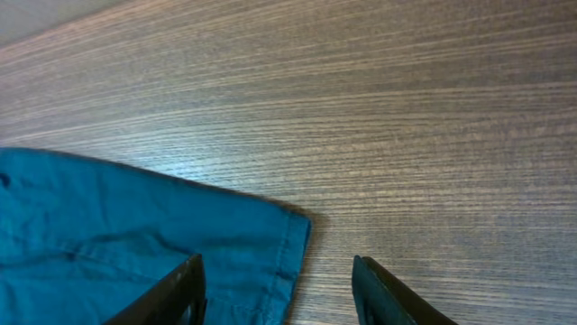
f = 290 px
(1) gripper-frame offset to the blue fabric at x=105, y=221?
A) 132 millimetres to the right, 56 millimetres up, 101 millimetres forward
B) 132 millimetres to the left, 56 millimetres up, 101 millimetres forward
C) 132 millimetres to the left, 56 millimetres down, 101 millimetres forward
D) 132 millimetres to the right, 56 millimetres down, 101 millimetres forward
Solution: C
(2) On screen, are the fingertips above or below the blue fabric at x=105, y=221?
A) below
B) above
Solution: A
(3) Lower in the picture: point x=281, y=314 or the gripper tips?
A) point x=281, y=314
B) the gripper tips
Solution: A
